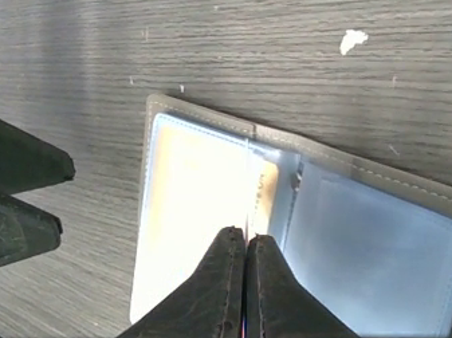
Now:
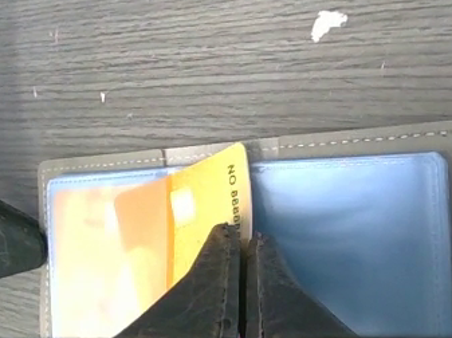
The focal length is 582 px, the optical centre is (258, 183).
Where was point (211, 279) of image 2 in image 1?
on the gripper
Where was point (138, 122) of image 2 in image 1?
[208, 111]
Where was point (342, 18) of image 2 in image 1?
[364, 36]
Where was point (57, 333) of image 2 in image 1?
[147, 274]
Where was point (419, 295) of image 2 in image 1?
[409, 267]
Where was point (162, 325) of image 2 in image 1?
on the gripper
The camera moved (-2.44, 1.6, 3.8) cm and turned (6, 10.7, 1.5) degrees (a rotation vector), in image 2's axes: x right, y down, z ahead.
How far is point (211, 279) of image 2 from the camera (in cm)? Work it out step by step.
In image 1: it moves with the camera, so can't triangulate
Depth ≈ 11.0 cm
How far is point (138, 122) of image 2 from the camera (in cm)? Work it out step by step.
In image 1: (208, 111)
Lens distortion: small
Without the rotation = (208, 111) rotated by (-6, -10.7, -1.5) degrees = (95, 174)
Disparity in y = 174 − 122 = 52 px
Pixels from centre = 174 − 183 = -9 px
Depth = (focal length × move down − pixels from centre × move ahead) ÷ disparity = (582 × 1.6 − (-9) × 3.8) ÷ 52 = (931.2 − (-34.2)) ÷ 52 = 965.4 ÷ 52 = 18.6 cm
